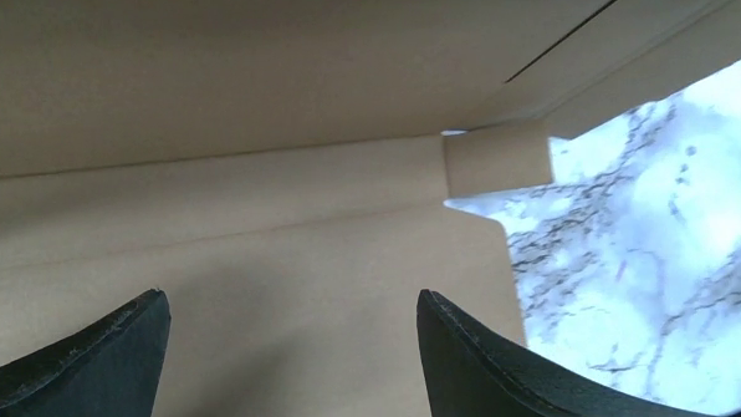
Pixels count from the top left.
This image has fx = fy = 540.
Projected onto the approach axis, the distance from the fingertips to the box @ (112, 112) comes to 31 mm.
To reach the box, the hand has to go left.
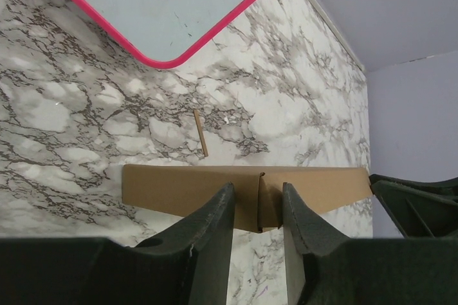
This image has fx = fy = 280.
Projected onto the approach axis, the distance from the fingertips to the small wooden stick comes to 134 mm.
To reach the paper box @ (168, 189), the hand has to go left.
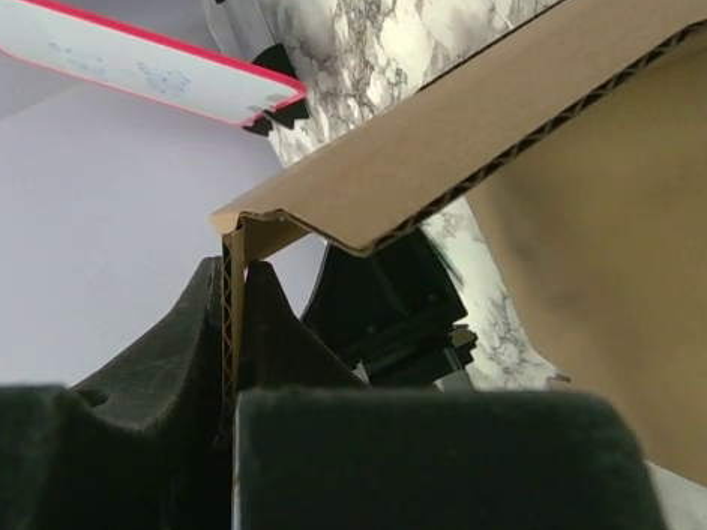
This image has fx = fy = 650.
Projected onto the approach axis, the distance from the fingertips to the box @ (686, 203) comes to 47 mm.
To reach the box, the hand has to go right.
